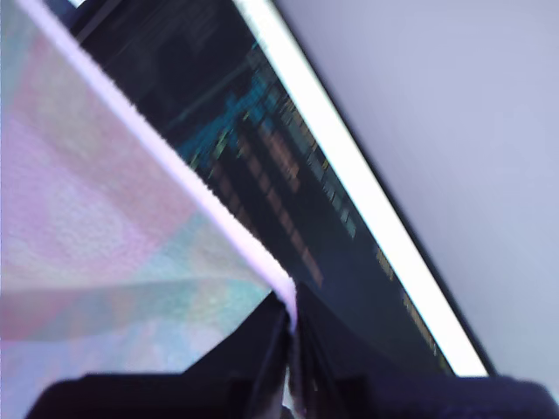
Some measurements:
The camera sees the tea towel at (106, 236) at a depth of 6.5 in.
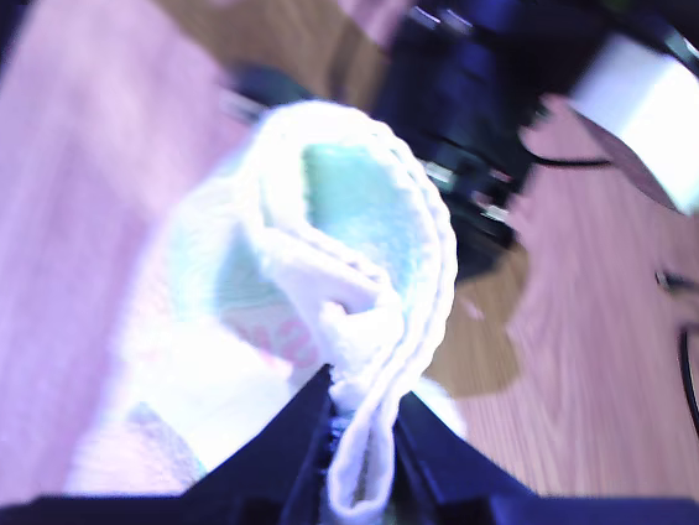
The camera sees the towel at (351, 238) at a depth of 5.7 in.
